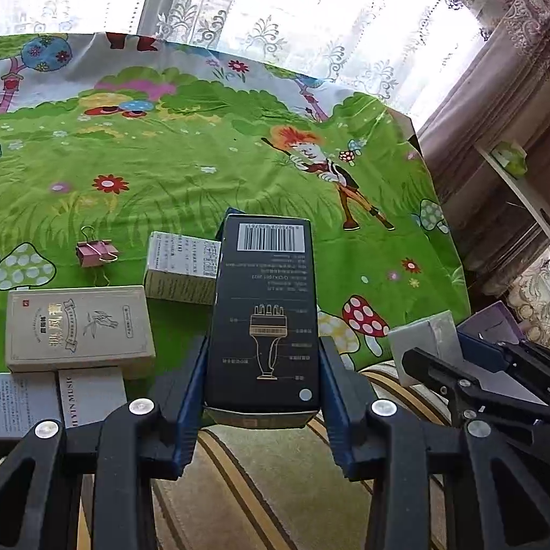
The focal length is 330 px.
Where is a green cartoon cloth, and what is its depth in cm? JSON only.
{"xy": [214, 135], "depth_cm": 46.8}
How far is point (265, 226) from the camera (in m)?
0.14
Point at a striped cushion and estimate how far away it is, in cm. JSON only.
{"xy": [261, 504], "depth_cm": 13.1}
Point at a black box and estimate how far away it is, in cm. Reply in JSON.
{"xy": [261, 352], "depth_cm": 10.7}
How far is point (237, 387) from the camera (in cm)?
10.1
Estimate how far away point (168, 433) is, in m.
0.07
